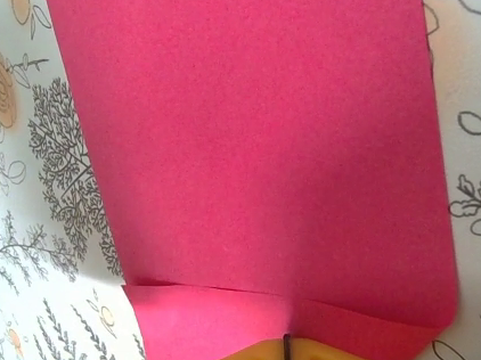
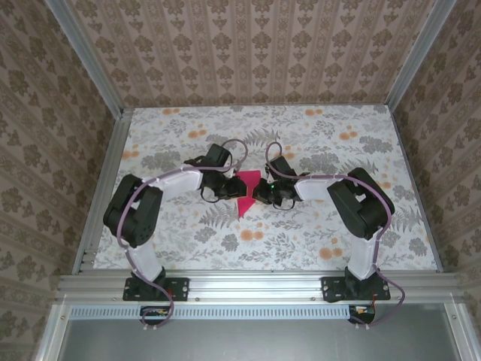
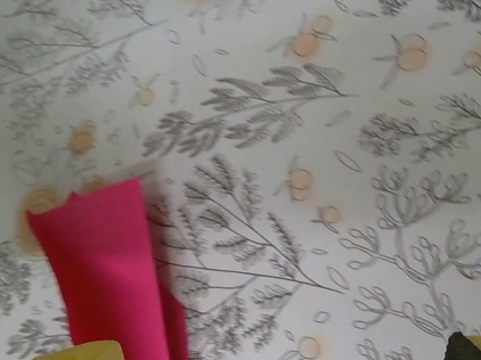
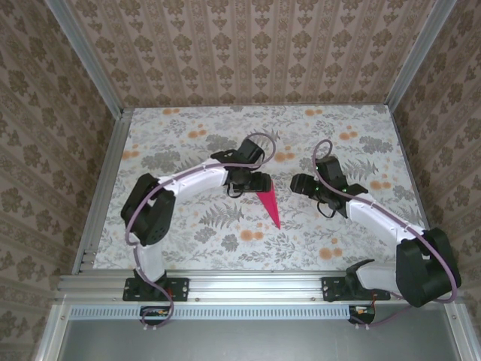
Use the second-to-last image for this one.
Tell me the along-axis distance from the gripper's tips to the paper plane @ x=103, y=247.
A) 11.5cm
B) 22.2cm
A
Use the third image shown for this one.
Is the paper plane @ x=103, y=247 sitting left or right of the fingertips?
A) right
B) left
B
